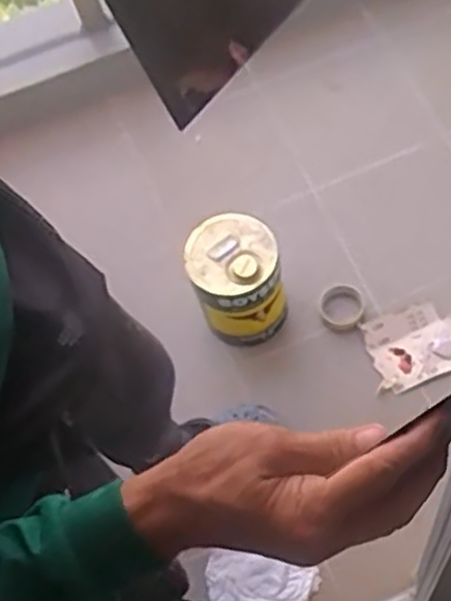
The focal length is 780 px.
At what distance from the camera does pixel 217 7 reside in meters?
0.403

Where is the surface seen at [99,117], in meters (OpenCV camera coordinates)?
(-0.251, -0.367, 1.787)

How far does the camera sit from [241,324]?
1421 millimetres

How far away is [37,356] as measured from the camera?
529mm

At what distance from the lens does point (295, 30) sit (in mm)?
1774

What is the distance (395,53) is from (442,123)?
18.9 cm

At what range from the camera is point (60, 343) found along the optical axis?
1.788 feet

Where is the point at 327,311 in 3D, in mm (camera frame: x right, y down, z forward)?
(194, 23, 1478)

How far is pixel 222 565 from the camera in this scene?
1.259 meters

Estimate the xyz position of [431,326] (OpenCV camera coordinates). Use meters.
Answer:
(0.383, 0.048, 1.423)

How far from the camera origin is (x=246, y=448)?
0.358 meters

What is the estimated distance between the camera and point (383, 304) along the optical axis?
1.471m

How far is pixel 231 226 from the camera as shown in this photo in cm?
138.2
